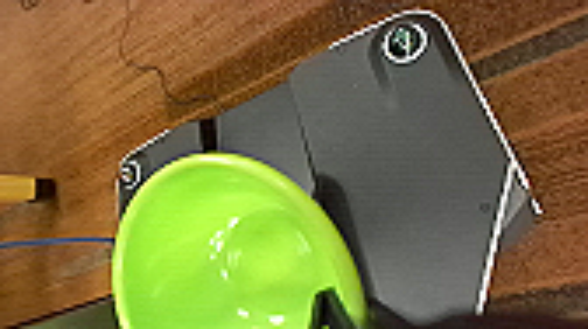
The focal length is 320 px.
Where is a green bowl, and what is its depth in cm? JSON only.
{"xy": [232, 250], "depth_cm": 16.6}
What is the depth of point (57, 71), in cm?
121.4
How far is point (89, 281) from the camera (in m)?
1.030
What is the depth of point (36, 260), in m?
1.163
